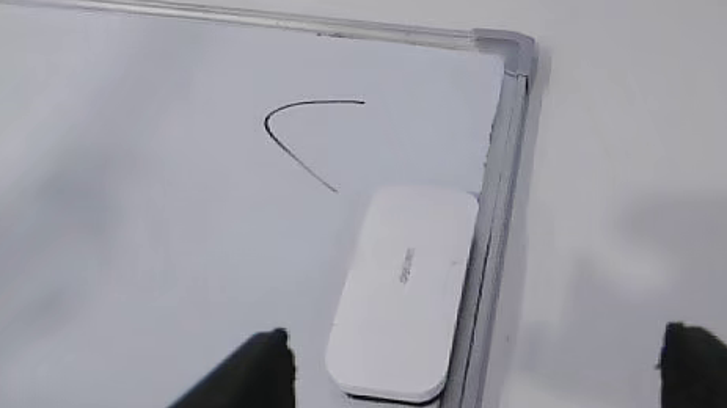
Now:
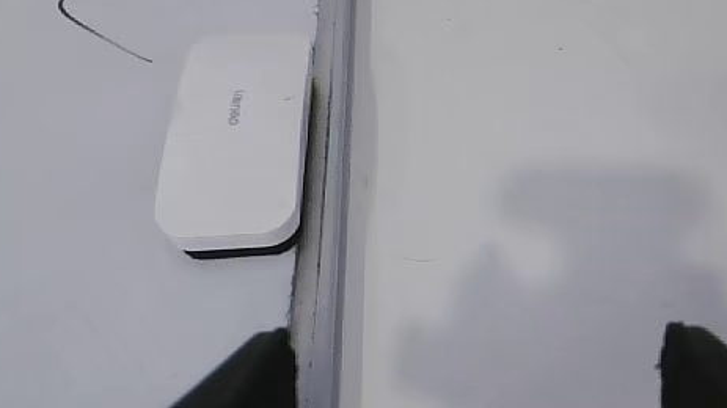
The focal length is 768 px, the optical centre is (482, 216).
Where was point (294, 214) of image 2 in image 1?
[442, 378]
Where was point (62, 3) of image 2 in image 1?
[267, 122]
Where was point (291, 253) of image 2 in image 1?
[434, 406]
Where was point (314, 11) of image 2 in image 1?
[483, 161]
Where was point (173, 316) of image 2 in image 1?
out of view
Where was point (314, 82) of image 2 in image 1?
[476, 234]
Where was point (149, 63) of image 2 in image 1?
[334, 193]
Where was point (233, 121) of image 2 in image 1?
[403, 279]
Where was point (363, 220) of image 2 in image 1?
[501, 383]
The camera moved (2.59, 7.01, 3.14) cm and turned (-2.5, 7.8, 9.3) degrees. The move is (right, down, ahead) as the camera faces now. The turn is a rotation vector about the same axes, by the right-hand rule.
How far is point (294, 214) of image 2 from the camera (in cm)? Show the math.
Match in image 1: (442, 378)
Lens distortion: small
Without the rotation = (442, 378) rotated by (2.5, -7.8, -9.3) degrees = (361, 358)
Shift in y = 358 − 214 = 144 px
Pixels from centre = 358 − 216 = 142 px
Depth = (focal length × move down − pixels from centre × move ahead) ÷ shift = (768 × 7.01 − 142 × 3.14) ÷ 144 = (5383.68 − 445.88) ÷ 144 = 4937.8 ÷ 144 = 34.3 cm
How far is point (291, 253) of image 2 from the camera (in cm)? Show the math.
Match in image 1: (434, 406)
Lens distortion: small
Without the rotation = (434, 406) rotated by (2.5, -7.8, -9.3) degrees = (358, 387)
Shift in y = 387 − 253 = 134 px
Pixels from centre = 387 − 216 = 171 px
Depth = (focal length × move down − pixels from centre × move ahead) ÷ shift = (768 × 7.01 − 171 × 3.14) ÷ 134 = (5383.68 − 536.94) ÷ 134 = 4846.74 ÷ 134 = 36.2 cm
